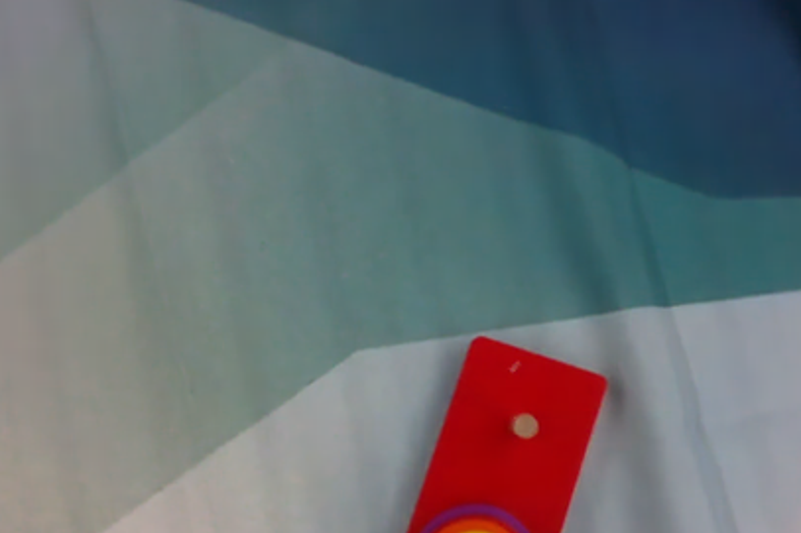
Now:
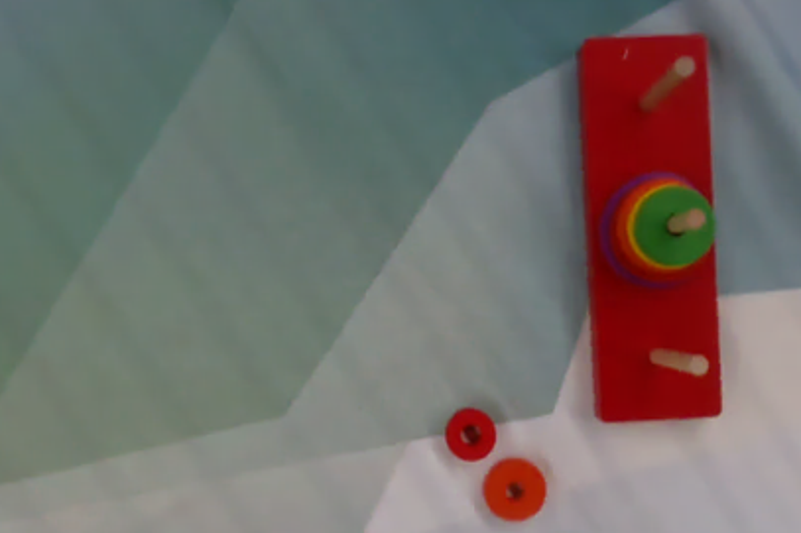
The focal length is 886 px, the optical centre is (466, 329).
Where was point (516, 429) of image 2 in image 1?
out of view
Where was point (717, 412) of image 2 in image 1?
out of view
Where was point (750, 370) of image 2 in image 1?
out of view
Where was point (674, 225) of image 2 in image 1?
out of view
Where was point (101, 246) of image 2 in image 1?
out of view
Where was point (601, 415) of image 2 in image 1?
out of view
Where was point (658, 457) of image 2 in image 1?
out of view
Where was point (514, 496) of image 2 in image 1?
out of view
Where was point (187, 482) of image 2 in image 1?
out of view
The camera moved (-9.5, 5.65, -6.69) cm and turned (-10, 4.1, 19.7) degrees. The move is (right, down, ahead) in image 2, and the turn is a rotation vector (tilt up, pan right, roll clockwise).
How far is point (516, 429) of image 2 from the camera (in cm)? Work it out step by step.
Match in image 1: out of view, so can't triangulate
Depth by eye ≈ 44.5 cm
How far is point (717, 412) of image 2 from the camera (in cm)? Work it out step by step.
Match in image 1: out of view, so can't triangulate
Depth by eye ≈ 44.2 cm
